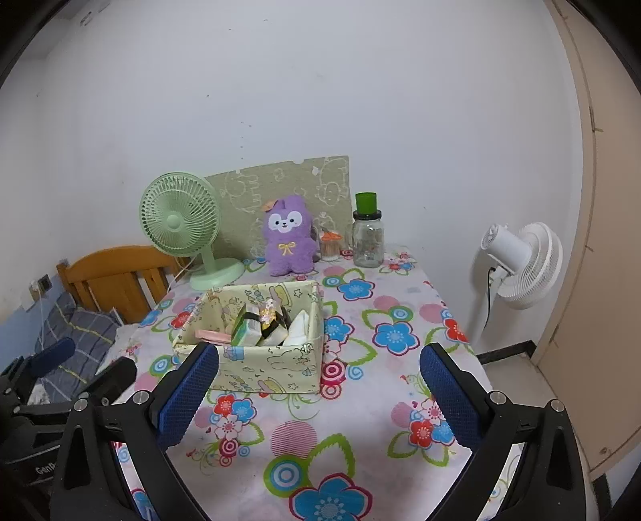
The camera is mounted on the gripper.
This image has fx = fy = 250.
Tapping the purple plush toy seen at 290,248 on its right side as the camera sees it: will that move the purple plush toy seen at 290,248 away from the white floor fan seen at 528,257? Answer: yes
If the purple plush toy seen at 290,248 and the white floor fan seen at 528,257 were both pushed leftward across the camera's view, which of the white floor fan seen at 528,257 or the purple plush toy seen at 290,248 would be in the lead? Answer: the purple plush toy
